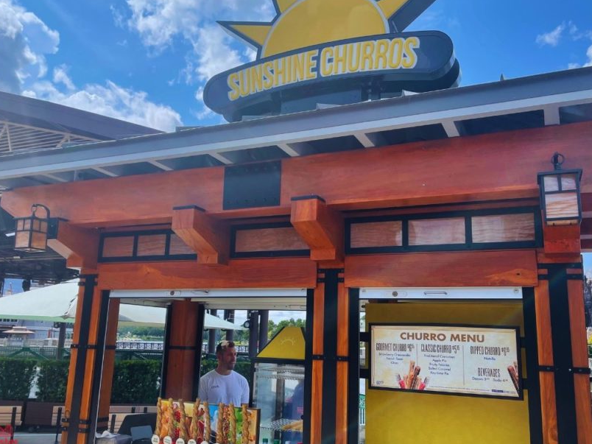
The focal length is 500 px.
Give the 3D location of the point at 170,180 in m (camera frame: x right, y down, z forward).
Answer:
(-1.23, -0.41, 4.87)

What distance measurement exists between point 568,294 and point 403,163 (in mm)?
1582

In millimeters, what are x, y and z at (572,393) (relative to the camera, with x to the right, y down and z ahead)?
(2006, 1245, 3634)

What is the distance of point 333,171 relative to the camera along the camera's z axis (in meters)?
4.24

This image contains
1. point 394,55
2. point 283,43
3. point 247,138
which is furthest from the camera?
point 283,43

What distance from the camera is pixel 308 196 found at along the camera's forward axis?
4112 millimetres

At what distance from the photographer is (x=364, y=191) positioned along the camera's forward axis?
4099 millimetres

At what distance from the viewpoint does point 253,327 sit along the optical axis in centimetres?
1491

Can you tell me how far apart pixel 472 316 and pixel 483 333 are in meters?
0.44

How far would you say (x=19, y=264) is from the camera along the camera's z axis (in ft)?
63.8

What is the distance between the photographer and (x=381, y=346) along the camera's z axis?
4481 mm

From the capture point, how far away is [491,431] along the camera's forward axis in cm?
431

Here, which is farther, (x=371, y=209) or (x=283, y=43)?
(x=283, y=43)

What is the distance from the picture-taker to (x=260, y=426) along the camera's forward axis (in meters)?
5.12

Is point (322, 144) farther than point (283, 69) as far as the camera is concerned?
No

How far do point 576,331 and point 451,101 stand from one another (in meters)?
1.93

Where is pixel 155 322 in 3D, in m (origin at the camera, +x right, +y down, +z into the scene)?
(-2.99, 2.15, 10.51)

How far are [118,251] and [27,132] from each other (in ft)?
28.1

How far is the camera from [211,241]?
15.6 feet

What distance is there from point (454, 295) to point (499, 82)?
67.9 inches

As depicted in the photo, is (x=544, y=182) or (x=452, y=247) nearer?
(x=544, y=182)

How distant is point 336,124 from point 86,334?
3.89 m

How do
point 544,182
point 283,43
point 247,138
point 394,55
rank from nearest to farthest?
point 544,182
point 247,138
point 394,55
point 283,43
